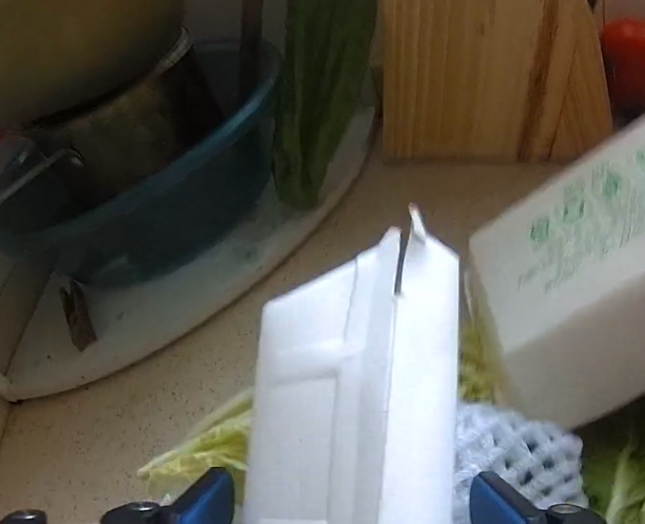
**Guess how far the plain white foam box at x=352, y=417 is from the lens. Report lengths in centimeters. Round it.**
around 11 centimeters

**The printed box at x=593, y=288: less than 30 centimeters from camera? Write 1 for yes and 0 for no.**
1

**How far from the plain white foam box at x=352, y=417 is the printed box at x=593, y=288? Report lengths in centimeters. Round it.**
around 11 centimeters

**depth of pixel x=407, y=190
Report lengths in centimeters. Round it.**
around 34 centimeters

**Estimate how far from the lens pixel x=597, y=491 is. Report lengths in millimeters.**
around 154 millimeters

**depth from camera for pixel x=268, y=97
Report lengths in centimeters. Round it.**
around 29 centimeters

